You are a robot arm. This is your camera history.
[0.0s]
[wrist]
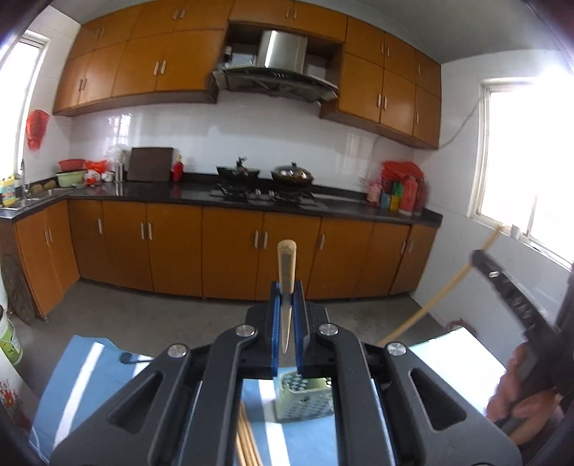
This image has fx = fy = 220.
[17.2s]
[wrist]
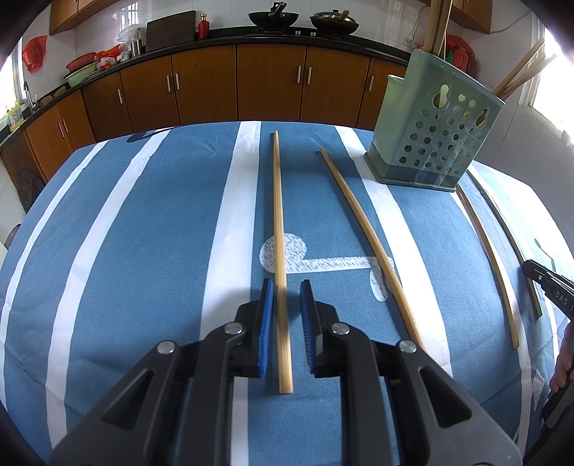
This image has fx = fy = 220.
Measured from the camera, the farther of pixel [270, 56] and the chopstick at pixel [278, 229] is pixel [270, 56].
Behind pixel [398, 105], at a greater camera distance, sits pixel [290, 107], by 1.02 m.
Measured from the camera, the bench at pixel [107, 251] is 0.14 m away.
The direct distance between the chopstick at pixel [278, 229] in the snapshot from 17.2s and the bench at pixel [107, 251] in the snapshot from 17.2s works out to 0.14 m.
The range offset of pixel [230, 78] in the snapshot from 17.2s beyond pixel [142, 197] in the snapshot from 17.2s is 0.82 m.
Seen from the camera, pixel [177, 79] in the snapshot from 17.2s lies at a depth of 0.93 m.
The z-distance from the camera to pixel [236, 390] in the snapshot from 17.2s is 0.09 m.
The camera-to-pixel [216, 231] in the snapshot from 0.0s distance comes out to 1.33 m.
